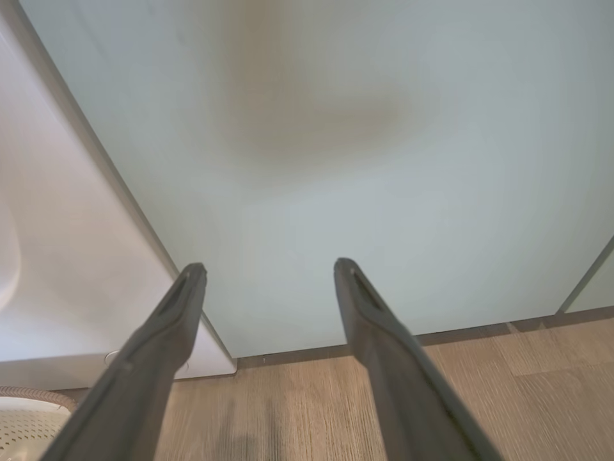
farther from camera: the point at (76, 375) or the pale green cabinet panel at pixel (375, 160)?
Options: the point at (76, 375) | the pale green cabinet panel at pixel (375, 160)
the point at (76, 375)
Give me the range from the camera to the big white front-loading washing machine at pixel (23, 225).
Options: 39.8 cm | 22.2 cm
22.2 cm
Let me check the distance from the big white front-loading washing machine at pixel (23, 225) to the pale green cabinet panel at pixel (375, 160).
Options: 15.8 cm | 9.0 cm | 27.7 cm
27.7 cm
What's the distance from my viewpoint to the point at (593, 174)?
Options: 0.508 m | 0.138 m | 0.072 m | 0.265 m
0.265 m
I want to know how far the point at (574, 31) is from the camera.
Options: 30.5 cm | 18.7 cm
18.7 cm
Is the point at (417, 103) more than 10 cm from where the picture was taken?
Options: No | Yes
Yes
